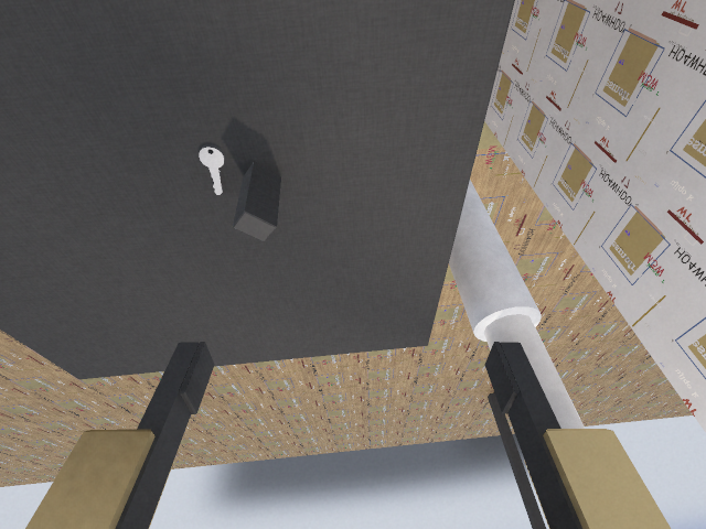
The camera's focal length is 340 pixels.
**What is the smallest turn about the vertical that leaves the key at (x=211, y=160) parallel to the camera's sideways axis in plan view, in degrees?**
~89°.

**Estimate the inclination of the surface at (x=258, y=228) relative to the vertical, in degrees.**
~90°.

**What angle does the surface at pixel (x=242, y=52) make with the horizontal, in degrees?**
~0°.

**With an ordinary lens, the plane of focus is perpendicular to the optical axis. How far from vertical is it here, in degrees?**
~41°.

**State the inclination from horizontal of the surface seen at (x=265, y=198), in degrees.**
~90°.

